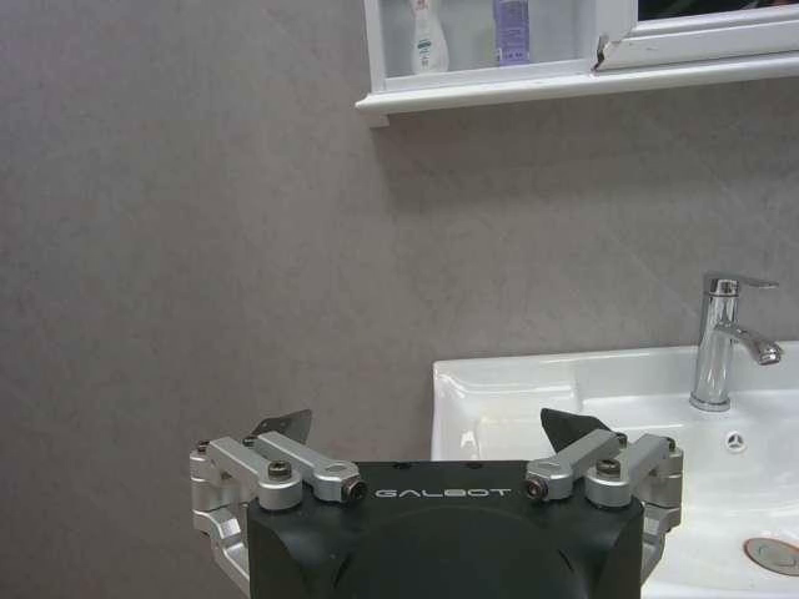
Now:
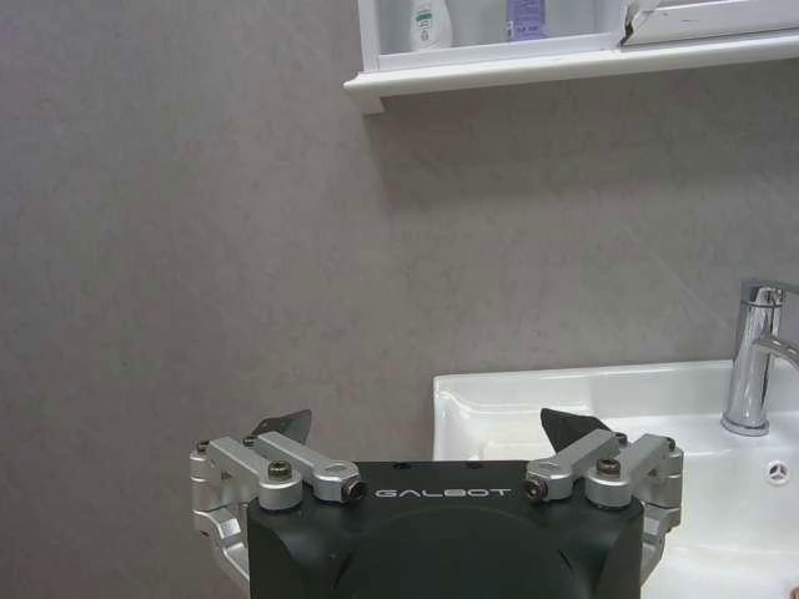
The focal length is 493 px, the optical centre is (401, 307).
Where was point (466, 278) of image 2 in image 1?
[462, 274]
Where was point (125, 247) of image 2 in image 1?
[155, 247]
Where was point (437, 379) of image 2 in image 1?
[436, 365]
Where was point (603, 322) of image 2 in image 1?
[585, 312]
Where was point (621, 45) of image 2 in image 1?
[594, 70]
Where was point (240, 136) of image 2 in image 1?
[260, 147]
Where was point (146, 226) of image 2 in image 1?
[175, 228]
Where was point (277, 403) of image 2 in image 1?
[292, 388]
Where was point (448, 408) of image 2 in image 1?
[446, 389]
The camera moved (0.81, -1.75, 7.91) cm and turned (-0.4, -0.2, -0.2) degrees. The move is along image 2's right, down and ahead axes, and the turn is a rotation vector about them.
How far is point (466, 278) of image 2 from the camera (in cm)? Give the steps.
Same point in image 1: (462, 274)
Lens distortion: small
Without the rotation = (462, 274) rotated by (0.4, 0.2, 0.2) degrees = (464, 271)
Parallax in y = 271 - 278 = -7 px, too small to triangulate
Estimated depth: about 68.0 cm
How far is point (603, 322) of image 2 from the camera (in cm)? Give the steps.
Same point in image 1: (585, 312)
Lens distortion: small
Without the rotation = (585, 312) rotated by (0.4, 0.2, 0.2) degrees = (587, 309)
Parallax in x = 587 - 603 = -16 px
Pixels from centre = 587 - 401 = 186 px
Depth = (focal length * move right - pixels from centre * move ahead) / parallax = (493 * 0.81 - 186 * 7.91) / (-16) = (399.33 - 1471.26) / (-16) = -1071.93 / (-16) = 67.0 cm
